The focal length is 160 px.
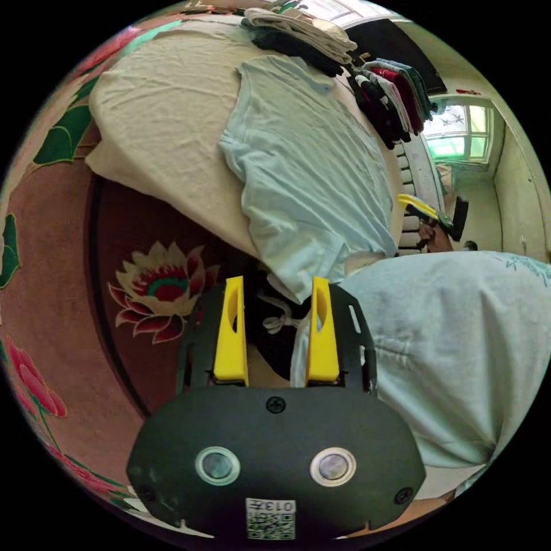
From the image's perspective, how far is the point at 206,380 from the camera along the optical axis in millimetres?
57

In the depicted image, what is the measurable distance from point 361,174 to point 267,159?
287mm

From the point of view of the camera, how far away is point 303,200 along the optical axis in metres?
0.218

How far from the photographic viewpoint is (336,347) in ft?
0.235

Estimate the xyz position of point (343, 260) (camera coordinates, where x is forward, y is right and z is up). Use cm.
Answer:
(28.4, 12.2, 3.6)

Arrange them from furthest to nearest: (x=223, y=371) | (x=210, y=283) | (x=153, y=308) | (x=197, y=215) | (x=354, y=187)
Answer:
(x=354, y=187)
(x=210, y=283)
(x=153, y=308)
(x=197, y=215)
(x=223, y=371)

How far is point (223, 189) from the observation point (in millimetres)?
155

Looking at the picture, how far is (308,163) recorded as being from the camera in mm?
215

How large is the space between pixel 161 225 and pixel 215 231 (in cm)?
9.9

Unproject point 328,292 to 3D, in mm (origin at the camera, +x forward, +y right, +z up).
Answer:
(101, 33, -8)

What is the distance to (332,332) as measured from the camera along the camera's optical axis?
7.9cm

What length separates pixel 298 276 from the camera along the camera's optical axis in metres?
0.217

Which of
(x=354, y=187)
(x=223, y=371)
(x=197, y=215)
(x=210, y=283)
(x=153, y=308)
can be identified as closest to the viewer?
(x=223, y=371)

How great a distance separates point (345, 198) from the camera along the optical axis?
0.276 meters

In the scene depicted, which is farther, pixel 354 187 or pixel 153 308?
pixel 354 187

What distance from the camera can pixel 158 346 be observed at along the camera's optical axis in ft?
0.616

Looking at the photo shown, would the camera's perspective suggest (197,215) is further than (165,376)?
No

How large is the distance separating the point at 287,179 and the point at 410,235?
1225 millimetres

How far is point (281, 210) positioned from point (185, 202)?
4.62 inches

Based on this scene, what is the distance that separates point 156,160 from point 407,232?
1388 mm

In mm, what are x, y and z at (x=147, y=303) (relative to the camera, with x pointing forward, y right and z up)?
(179, -180, -32)

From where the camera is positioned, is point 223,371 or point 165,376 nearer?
point 223,371

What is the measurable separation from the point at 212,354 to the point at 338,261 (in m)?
0.262
